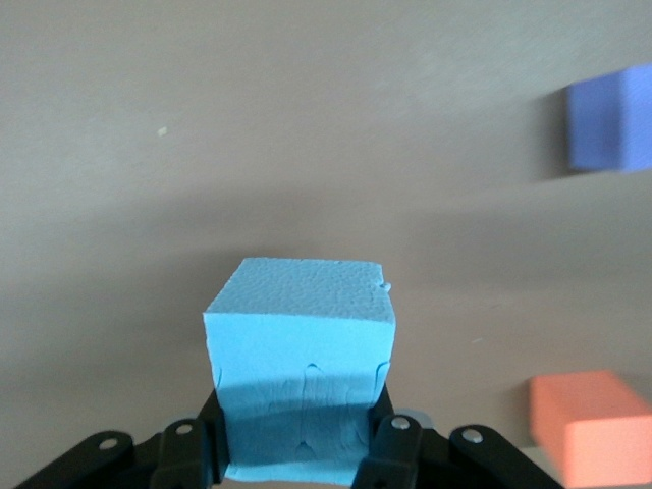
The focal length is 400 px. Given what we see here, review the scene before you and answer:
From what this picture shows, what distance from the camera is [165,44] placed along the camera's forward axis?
11.23 inches

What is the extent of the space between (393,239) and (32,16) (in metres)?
0.31

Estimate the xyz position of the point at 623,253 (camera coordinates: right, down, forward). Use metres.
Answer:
(0.233, 0.006, 0.308)

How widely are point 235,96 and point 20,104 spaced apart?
16.8 centimetres

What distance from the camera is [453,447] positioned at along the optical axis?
0.11 m

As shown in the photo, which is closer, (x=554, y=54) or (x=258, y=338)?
(x=258, y=338)

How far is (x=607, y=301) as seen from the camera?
12.57 inches

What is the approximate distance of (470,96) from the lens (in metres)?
0.28

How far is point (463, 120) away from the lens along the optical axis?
288 mm

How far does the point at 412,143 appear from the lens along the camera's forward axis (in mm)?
295

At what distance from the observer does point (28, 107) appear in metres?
0.30

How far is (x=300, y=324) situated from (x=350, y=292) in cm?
2.6

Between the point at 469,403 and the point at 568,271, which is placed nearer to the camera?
the point at 568,271

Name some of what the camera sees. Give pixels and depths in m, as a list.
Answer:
- blue block (299, 367): 0.119 m

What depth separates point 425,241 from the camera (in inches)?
12.38

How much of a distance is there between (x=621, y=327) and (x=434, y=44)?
275mm

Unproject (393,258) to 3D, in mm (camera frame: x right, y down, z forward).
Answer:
(53, 10, 319)
